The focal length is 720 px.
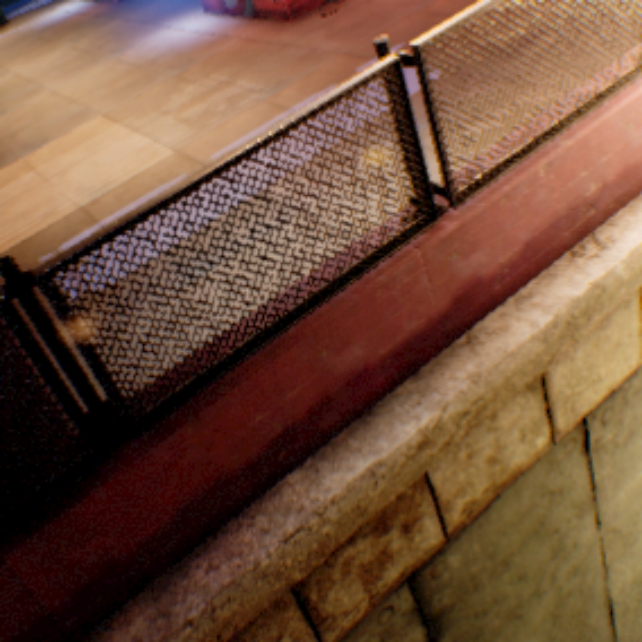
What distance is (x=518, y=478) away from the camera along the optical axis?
6227mm

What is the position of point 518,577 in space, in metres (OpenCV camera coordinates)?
(1.68, 2.18, 6.85)

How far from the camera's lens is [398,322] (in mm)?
4908

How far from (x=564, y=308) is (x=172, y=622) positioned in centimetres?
328

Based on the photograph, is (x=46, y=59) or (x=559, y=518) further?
(x=46, y=59)

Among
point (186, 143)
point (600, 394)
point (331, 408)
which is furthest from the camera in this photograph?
point (186, 143)

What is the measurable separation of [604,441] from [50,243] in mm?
6338

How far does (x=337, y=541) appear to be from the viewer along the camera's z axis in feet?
15.8

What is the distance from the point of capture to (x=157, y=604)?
4.38 m

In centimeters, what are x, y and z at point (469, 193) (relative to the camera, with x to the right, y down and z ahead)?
(98, -88, 492)

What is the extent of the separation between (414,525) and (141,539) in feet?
6.91

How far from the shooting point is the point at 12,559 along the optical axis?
385 centimetres

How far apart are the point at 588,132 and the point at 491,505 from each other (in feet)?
9.77

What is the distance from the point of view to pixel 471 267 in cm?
513

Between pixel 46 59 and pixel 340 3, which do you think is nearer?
pixel 340 3

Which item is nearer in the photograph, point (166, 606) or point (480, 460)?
point (166, 606)

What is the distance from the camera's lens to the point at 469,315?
5.32m

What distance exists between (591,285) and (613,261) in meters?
0.30

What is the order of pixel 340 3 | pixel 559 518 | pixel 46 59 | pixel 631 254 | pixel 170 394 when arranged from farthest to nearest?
pixel 46 59, pixel 340 3, pixel 559 518, pixel 631 254, pixel 170 394

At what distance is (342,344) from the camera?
15.3 ft

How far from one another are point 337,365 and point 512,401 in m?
1.63

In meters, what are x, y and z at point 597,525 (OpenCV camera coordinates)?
(2.56, 1.86, 7.42)

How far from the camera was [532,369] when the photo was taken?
5358 millimetres
